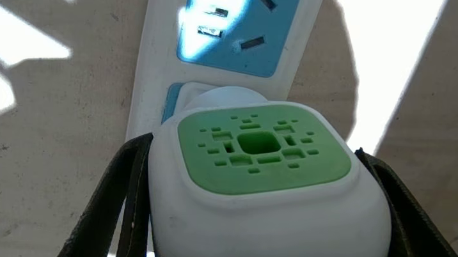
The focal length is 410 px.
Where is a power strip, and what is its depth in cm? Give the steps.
Pixel: (165, 38)
Opposite edges: (142, 31), (301, 59)
Size in the image = sqrt((301 - 142)^2 + (59 - 31)^2) = 161 px
True size ≈ 6.5 cm
Distance = focal length * true size / size in the image = 410 * 6.5 / 161 = 16.6 cm
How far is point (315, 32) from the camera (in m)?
0.167
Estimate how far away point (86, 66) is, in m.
0.160
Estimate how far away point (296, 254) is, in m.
0.080
